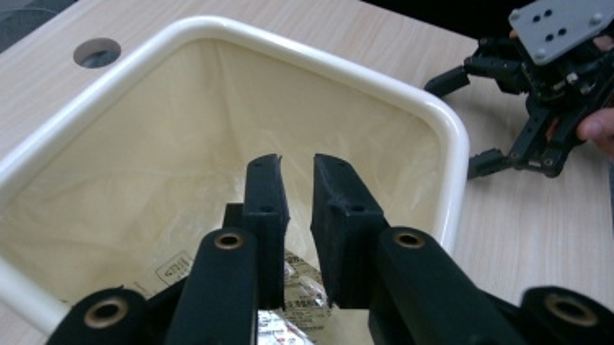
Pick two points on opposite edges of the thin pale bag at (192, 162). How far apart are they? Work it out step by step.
True span ≈ 17.6 cm
Endpoints: (14, 195), (425, 121)
Span in pixels = √((425 - 14)² + (195 - 121)²) = 418 px
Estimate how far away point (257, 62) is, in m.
0.20
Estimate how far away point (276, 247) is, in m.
0.08
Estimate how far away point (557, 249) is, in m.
0.29
